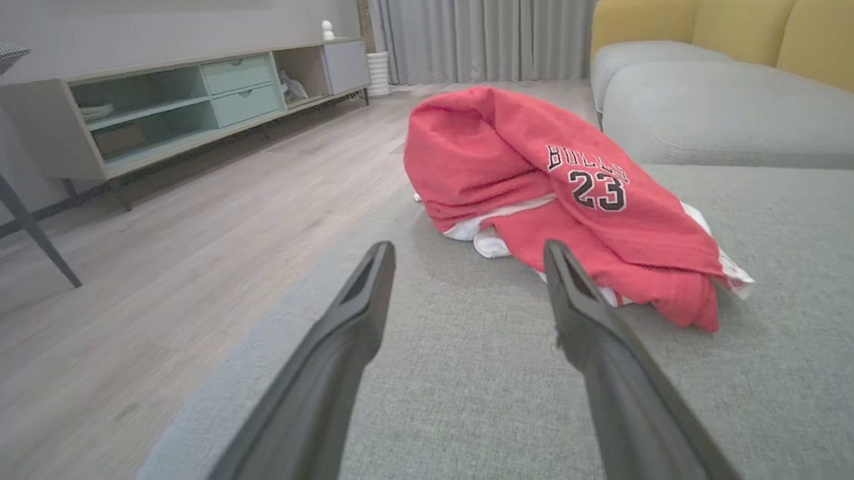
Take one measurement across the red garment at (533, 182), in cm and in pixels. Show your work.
Actual size ≈ 22.8 cm
Endpoints: (408, 131), (718, 258)
Apparent size = sqrt((718 - 408)^2 + (258 - 131)^2) = 335 px
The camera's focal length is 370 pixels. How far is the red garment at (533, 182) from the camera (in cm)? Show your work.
Depth = focal length * actual size / apparent size = 370 * 22.8 / 335 = 25.2 cm
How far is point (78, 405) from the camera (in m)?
0.645
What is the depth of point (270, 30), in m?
2.345
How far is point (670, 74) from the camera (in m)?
1.102
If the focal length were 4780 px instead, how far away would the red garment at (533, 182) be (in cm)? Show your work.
Depth = focal length * actual size / apparent size = 4780 * 22.8 / 335 = 325.3 cm
